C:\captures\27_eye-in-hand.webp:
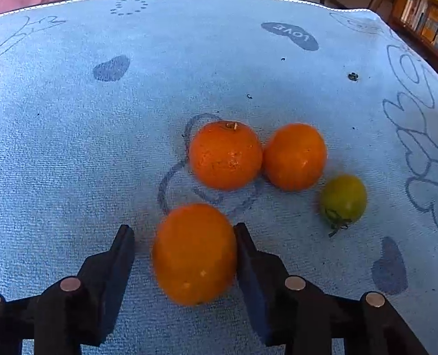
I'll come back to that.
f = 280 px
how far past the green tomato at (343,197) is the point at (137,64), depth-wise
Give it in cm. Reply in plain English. Subtracting the depth of the green tomato at (343,197) from that of the point at (137,64) gives 7.3 centimetres.
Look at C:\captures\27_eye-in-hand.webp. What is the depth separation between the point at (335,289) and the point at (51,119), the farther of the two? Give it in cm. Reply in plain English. The distance from the camera to the point at (51,119) exceeds that to the point at (335,289) by 3.3 centimetres.
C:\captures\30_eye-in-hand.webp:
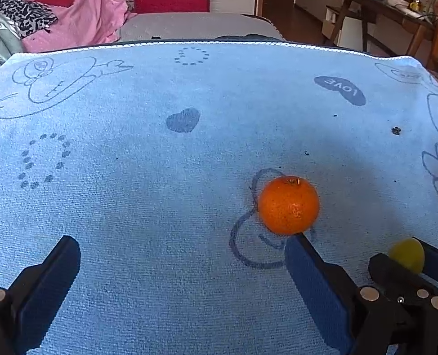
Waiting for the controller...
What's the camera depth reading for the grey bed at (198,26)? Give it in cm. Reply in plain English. Relative to the camera, the grey bed at (198,26) sits at a depth of 159.8 centimetres.
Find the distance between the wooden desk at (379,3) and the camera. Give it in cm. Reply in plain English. The camera is separated from the wooden desk at (379,3) by 140.8 centimetres.
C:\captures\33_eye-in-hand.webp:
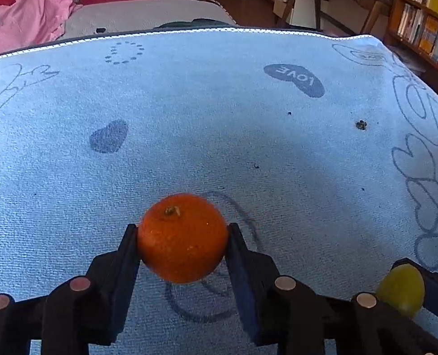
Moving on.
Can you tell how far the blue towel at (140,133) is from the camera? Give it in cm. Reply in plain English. The blue towel at (140,133) has a depth from the camera of 20.8 centimetres.
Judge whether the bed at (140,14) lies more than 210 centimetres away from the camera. No
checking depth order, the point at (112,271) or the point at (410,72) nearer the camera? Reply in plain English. Between the point at (410,72) and the point at (112,271), the nearer to the camera turns out to be the point at (112,271).
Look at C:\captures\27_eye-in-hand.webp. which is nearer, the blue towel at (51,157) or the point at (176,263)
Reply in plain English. Depth-wise, of the blue towel at (51,157) and the point at (176,263), the nearer is the point at (176,263).
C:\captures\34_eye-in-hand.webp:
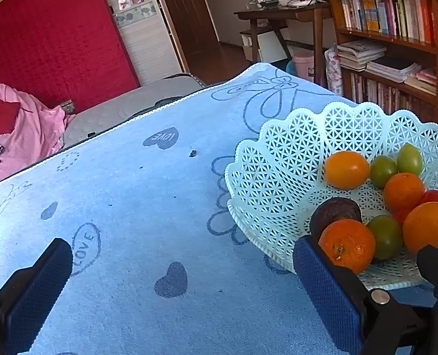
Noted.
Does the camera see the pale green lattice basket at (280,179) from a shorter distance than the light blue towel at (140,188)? Yes
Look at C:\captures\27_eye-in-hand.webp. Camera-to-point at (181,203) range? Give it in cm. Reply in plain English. The point at (181,203) sits 14.5 centimetres from the camera.
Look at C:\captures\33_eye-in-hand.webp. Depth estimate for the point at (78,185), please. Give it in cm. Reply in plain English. The point at (78,185) has a depth from the camera of 16.9 centimetres.
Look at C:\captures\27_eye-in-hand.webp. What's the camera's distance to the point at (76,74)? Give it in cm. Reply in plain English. The photo places the point at (76,74) at a depth of 19.3 centimetres.
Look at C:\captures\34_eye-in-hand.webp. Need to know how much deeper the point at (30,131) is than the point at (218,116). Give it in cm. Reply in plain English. The camera's distance to the point at (30,131) is greater than its distance to the point at (218,116) by 101.2 centimetres.
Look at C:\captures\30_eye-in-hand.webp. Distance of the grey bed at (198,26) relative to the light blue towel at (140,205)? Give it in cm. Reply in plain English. A straight line from the light blue towel at (140,205) to the grey bed at (198,26) would be 173.1 centimetres long.
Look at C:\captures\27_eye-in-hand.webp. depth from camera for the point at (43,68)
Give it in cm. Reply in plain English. From where the picture was taken, the point at (43,68) is about 19.1 centimetres away.
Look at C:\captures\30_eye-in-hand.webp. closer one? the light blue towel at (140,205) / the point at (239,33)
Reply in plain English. Of the light blue towel at (140,205) and the point at (239,33), the one in front from the camera's view is the light blue towel at (140,205).
